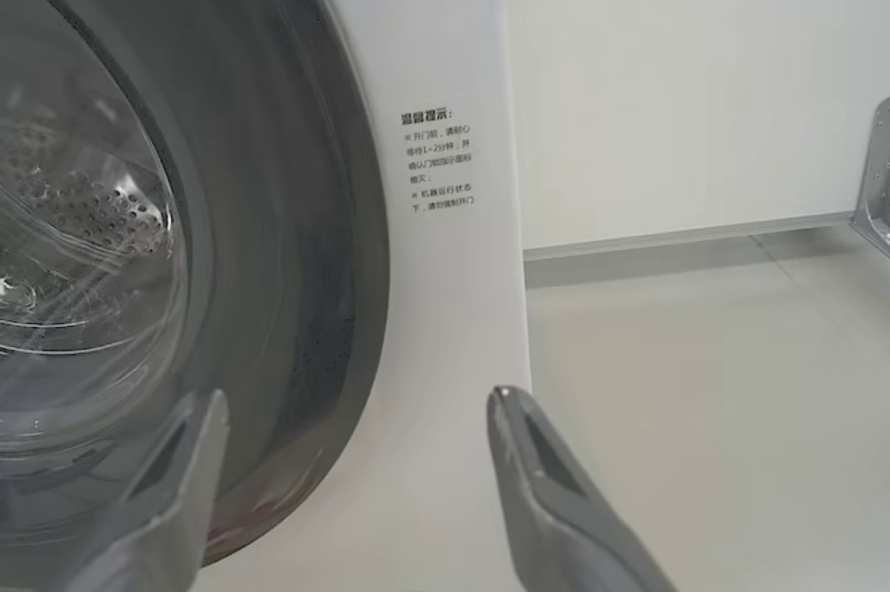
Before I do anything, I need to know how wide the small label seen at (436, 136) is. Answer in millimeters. Best guess: 28 mm.
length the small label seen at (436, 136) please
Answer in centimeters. Somewhere around 4.3 cm.
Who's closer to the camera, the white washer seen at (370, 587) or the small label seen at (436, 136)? It's the small label.
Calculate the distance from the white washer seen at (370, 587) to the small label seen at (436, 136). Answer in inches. Best guess: 12.0 in.
